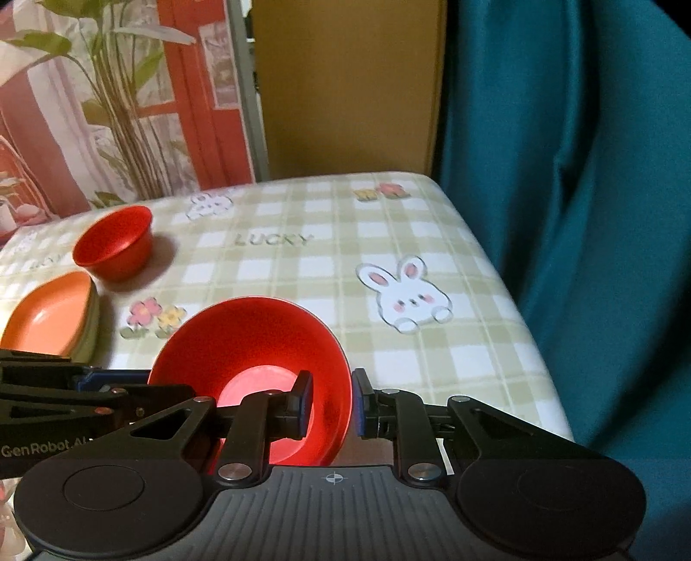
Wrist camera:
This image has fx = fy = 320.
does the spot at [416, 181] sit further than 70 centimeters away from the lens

no

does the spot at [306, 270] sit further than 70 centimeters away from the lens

no

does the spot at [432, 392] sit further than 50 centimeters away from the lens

no

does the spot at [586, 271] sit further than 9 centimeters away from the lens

yes

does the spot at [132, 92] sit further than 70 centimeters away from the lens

no

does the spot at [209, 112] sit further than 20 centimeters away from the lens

yes

